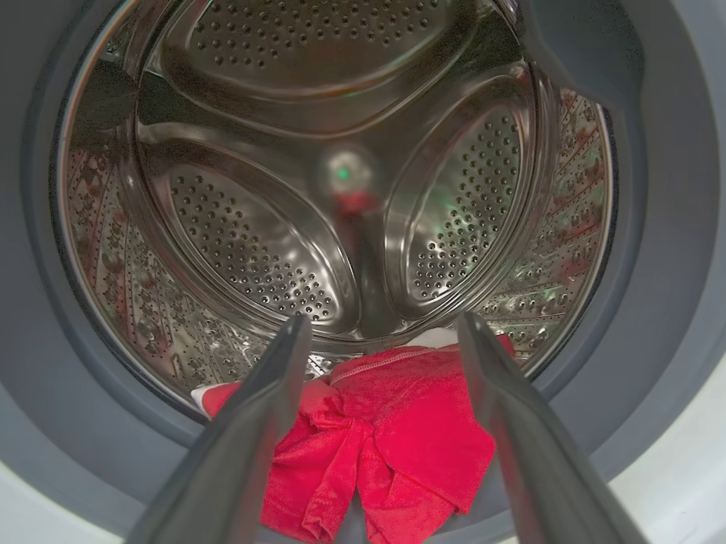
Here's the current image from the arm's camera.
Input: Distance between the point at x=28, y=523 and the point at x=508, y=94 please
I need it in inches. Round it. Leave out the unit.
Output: 21
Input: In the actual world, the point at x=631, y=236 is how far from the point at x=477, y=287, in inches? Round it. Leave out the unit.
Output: 14
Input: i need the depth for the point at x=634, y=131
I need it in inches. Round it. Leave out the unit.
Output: 6
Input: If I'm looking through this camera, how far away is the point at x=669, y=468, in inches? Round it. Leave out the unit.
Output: 7
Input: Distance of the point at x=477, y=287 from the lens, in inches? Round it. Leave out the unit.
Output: 22
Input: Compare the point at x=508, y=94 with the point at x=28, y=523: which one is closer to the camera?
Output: point at x=28, y=523
